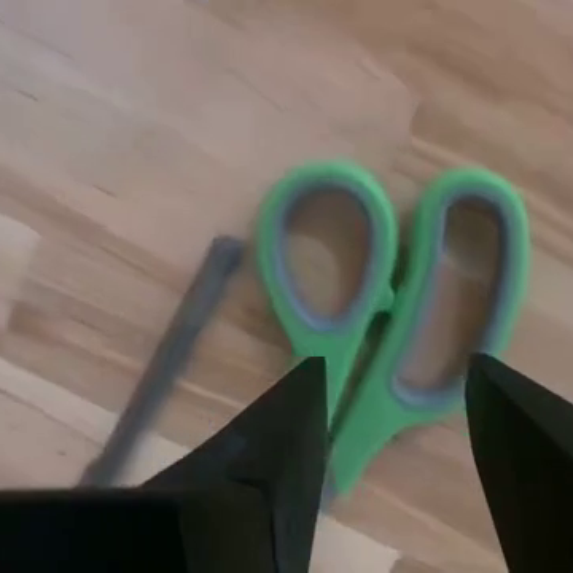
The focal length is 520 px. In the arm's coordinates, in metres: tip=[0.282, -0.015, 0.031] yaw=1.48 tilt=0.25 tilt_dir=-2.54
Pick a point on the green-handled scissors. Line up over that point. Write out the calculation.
Green-handled scissors: at (387, 303)
Where the gripper would land: (402, 332)
Gap right in the image ≈ -0.004 m
Gap up in the image ≈ 0.009 m
Image right, in the arm's axes = (cos(yaw), sin(yaw)) = (cos(1.48), sin(1.48)) = (0.091, 0.996)
Image up, in the arm's axes = (-sin(yaw), cos(yaw)) = (-0.996, 0.091)
Move = gap right × image right + gap up × image up = -0.004 × (0.091, 0.996) + 0.009 × (-0.996, 0.091) = (-0.009, -0.003) m
Target = tip + move = (0.282, -0.015) + (-0.009, -0.003) = (0.273, -0.018) m
Distance to move = √((-0.009)² + (-0.003)²) = 0.009 m
Lined up already (within 0.02 m)? 0.009 < 0.02, so yes
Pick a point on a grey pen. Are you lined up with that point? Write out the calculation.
Grey pen: at (166, 365)
Where the gripper would land: (402, 332)
Gap right in the image ≈ -0.072 m
Gap up in the image ≈ -0.014 m
Image right, in the arm's axes = (cos(yaw), sin(yaw)) = (cos(1.48), sin(1.48)) = (0.091, 0.996)
Image up, in the arm's axes = (-sin(yaw), cos(yaw)) = (-0.996, 0.091)
Move = gap right × image right + gap up × image up = -0.072 × (0.091, 0.996) + (-0.014) × (-0.996, 0.091) = (0.007, -0.073) m
Target = tip + move = (0.282, -0.015) + (0.007, -0.073) = (0.289, -0.088) m
Distance to move = √(0.007² + (-0.073)²) = 0.073 m
Lined up (within 0.02 m)? 0.073 ≥ 0.02, so no
